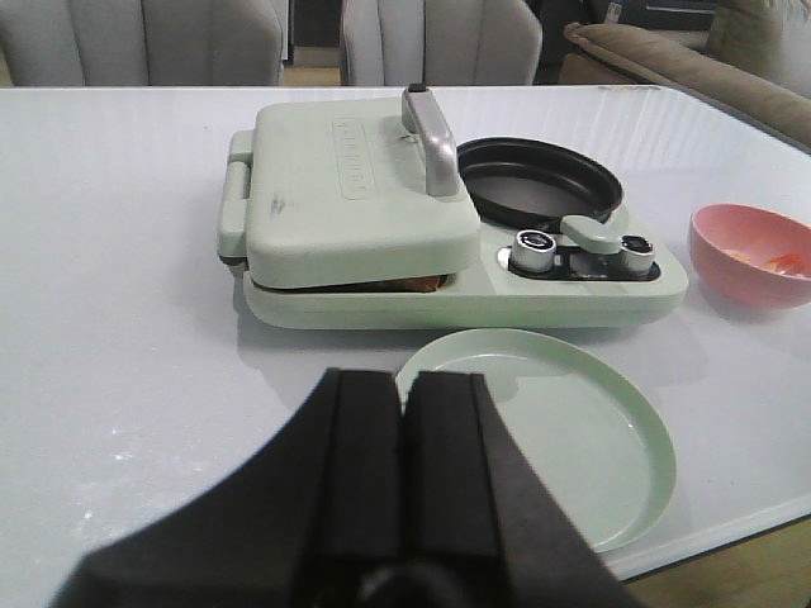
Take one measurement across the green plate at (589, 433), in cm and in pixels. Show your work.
Physical size ≈ 17.5 cm
Opposite edges: (446, 336), (666, 507)
Size in pixels = √((666 - 446)² + (507 - 336)²) = 279 px
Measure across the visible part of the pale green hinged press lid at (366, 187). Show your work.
Physical size ≈ 15.5 cm
Opposite edges: (247, 199), (460, 178)
Size in pixels = √((460 - 247)² + (199 - 178)²) = 214 px
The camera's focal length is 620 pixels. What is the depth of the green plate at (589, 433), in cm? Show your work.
Depth = focal length · physical size / size in pixels = 620 · 17.5 / 279 = 38.9 cm
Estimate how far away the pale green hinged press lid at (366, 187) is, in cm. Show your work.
Depth = focal length · physical size / size in pixels = 620 · 15.5 / 214 = 44.9 cm
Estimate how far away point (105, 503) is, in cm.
34.4
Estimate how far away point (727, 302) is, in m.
0.583
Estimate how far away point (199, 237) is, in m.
0.569
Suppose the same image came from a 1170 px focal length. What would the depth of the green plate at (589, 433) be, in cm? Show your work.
Depth = focal length · physical size / size in pixels = 1170 · 17.5 / 279 = 73.4 cm
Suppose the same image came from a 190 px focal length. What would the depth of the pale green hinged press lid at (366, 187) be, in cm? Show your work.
Depth = focal length · physical size / size in pixels = 190 · 15.5 / 214 = 13.8 cm
